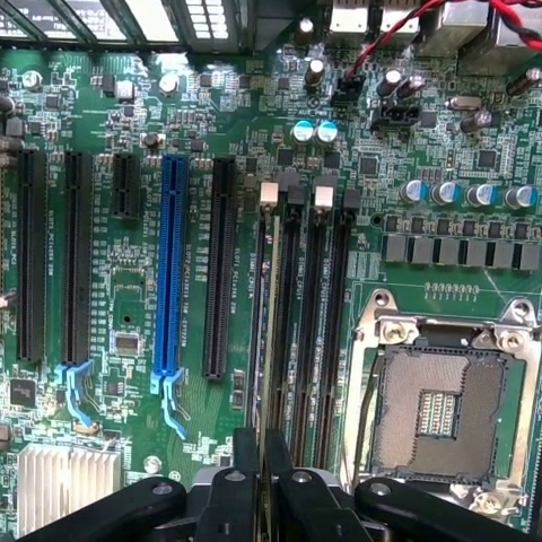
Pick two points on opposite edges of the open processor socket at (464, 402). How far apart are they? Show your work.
Real size: about 7.7 cm
Edge pixels: (348, 389), (532, 411)
Size in pixels = sqrt((532 - 348)^2 + (411 - 389)^2) = 185 px
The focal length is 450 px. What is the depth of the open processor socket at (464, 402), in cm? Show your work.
Depth = focal length * real size / size in pixels = 450 * 7.7 / 185 = 18.7 cm
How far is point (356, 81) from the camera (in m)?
0.160
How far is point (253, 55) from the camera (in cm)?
17.9
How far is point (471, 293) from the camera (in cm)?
18.1
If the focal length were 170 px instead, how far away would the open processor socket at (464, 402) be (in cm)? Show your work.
Depth = focal length * real size / size in pixels = 170 * 7.7 / 185 = 7.1 cm
